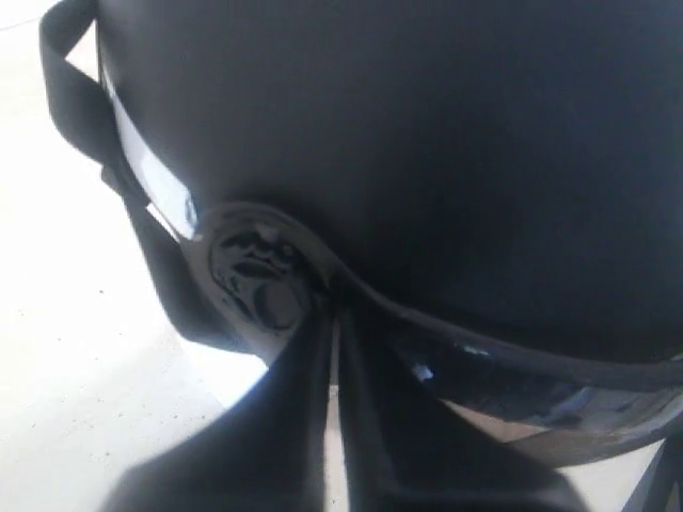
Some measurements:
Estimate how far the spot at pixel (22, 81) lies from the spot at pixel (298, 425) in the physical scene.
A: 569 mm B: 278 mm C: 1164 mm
A
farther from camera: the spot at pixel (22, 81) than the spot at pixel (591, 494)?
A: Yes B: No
A
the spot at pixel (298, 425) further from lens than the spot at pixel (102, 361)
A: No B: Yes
A
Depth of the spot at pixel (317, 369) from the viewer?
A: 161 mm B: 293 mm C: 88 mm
C
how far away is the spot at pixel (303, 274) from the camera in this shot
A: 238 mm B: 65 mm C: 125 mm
C
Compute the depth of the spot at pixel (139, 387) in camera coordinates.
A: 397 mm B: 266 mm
A
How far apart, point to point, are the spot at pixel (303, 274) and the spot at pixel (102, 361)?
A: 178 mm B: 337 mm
B
